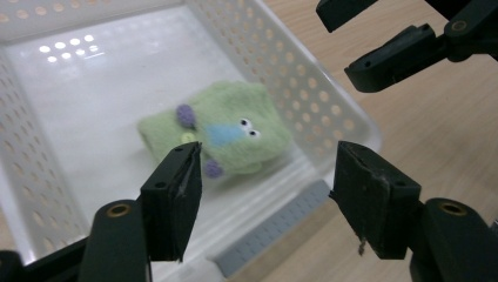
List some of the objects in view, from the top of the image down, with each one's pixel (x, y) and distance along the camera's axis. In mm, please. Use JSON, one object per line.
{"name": "white plastic basket", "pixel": [78, 78], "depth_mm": 242}
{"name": "green plush cloth", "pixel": [237, 126], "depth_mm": 205}

